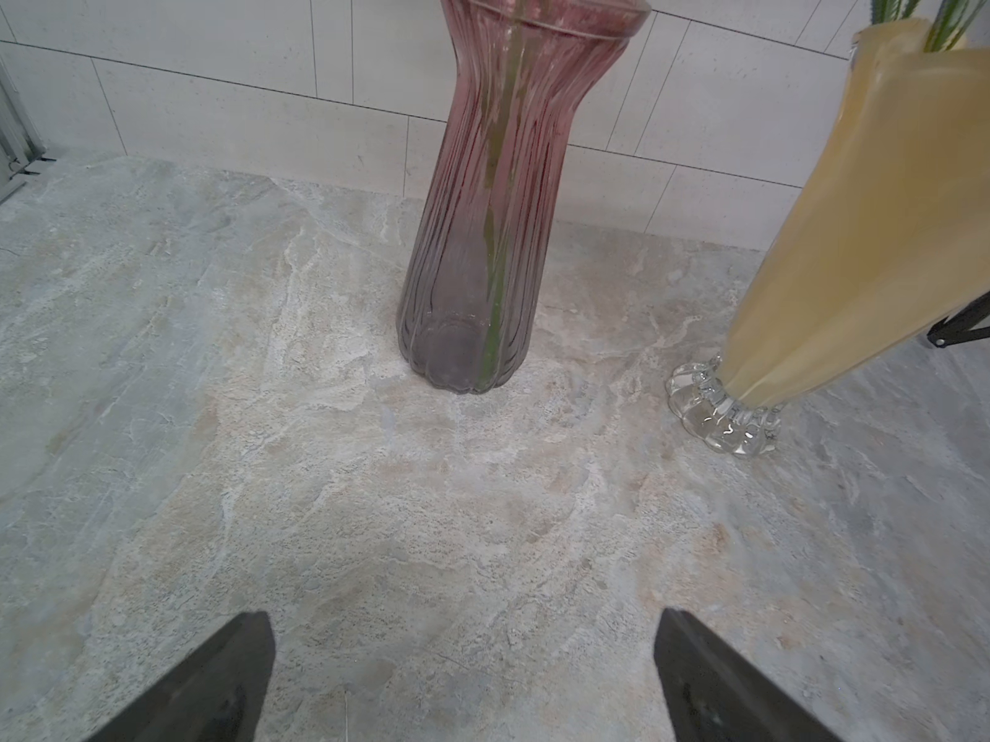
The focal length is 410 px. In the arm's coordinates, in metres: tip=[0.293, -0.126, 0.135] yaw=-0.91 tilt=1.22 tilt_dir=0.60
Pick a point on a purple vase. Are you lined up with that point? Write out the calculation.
Purple vase: pixel (534, 50)
Going straight down, the gripper lands at: (415, 708)
Error right in the image ≈ 0.016 m
Error up in the image ≈ 0.197 m
Image right, in the arm's axes = (cos(yaw), sin(yaw)) = (cos(-0.91), sin(-0.91)) = (0.614, -0.790)
Image up, in the arm's axes = (-sin(yaw), cos(yaw)) = (0.790, 0.614)
Move = error right × image right + error up × image up = 0.016 × (0.614, -0.790) + 0.197 × (0.790, 0.614) = (0.165, 0.108) m
New position = tip + move = (0.293, -0.126) + (0.165, 0.108) = (0.458, -0.018) m
Length of the move = √(0.165² + 0.108²) = 0.197 m
Lined up (within 0.02 m)? 0.197 ≥ 0.02, so no
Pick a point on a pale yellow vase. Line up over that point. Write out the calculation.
Pale yellow vase: pixel (938, 199)
Going straight down, the gripper lands at: (415, 708)
Error right in the image ≈ 0.196 m
Error up in the image ≈ 0.151 m
Image right, in the arm's axes = (cos(yaw), sin(yaw)) = (cos(-0.91), sin(-0.91)) = (0.614, -0.790)
Image up, in the arm's axes = (-sin(yaw), cos(yaw)) = (0.790, 0.614)
Move = error right × image right + error up × image up = 0.196 × (0.614, -0.790) + 0.151 × (0.790, 0.614) = (0.240, -0.062) m
New position = tip + move = (0.293, -0.126) + (0.240, -0.062) = (0.533, -0.188) m
Length of the move = √(0.240² + (-0.062)²) = 0.248 m
Already lined up (within 0.02 m)? 0.248 ≥ 0.02, so no
